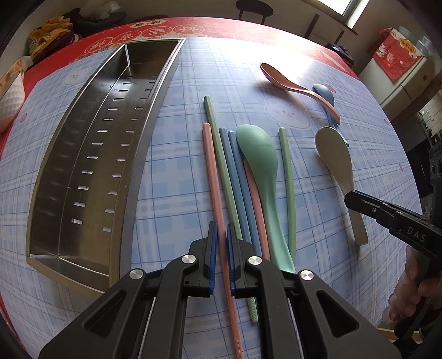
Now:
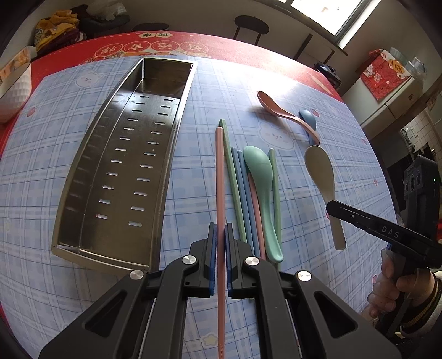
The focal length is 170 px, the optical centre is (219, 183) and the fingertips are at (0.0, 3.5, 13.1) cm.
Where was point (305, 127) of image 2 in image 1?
[322, 102]
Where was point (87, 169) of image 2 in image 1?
[63, 168]
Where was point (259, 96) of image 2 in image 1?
[263, 69]
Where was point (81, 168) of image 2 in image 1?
[56, 167]
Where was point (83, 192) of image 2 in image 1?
[59, 194]
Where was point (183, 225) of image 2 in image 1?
[165, 231]
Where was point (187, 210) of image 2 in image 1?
[171, 211]
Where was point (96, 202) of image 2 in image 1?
[72, 205]
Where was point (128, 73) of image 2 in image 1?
[107, 59]
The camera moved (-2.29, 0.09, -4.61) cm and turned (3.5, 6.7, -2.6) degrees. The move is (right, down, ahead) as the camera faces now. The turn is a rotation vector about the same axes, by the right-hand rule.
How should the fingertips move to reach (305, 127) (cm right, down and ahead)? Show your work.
In image 1: (322, 102)
Lens distortion: too large to triangulate
Estimated depth: about 25.9 cm
Right of the camera: about 15.0 cm
Down from the camera: about -9.8 cm
From the fingertips = (right, down, depth) - fingertips = (15.0, -9.8, 25.9) - (0.0, 3.5, 13.1) = (15.0, -13.3, 12.8) cm
Would the fingertips close on that exact spot? no
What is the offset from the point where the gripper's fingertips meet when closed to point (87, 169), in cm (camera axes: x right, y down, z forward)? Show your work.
In image 1: (63, 168)
Lens distortion: too large to triangulate
Estimated depth: about 13.3 cm
Right of the camera: about -13.2 cm
Down from the camera: about -1.4 cm
From the fingertips = (right, down, depth) - fingertips = (-13.2, -1.4, 13.3) - (0.0, 3.5, 13.1) = (-13.2, -4.9, 0.2) cm
Would the fingertips close on that exact spot? no
